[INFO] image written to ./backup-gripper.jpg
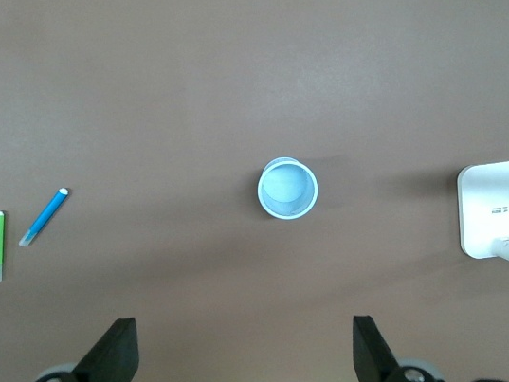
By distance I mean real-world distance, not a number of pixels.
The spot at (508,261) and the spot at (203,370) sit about 61.1 cm from each other.
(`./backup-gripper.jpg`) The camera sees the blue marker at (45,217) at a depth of 66.8 cm.
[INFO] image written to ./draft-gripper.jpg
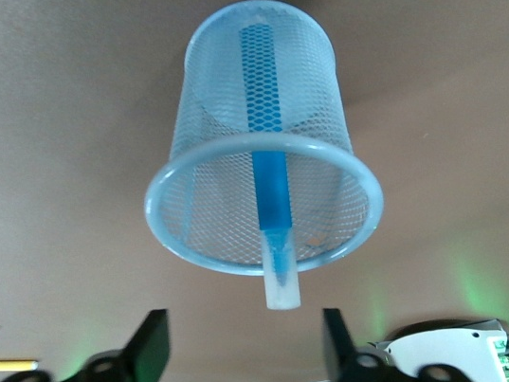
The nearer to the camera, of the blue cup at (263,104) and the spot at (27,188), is the blue cup at (263,104).
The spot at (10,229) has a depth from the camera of 33.5 cm.
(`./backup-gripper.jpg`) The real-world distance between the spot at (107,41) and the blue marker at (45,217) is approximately 32.8 cm.
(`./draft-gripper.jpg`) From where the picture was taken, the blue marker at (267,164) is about 16.3 cm away.
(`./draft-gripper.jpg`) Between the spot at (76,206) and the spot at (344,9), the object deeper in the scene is the spot at (76,206).
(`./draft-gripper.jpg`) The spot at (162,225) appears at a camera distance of 14.3 cm.
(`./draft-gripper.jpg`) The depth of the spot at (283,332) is 53.7 cm.
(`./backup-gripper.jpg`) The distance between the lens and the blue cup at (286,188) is 64.4 cm.
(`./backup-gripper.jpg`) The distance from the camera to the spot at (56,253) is 68.9 cm.
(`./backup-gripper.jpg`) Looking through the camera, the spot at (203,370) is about 71.3 cm away.
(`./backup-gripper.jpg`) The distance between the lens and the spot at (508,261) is 65.3 cm.
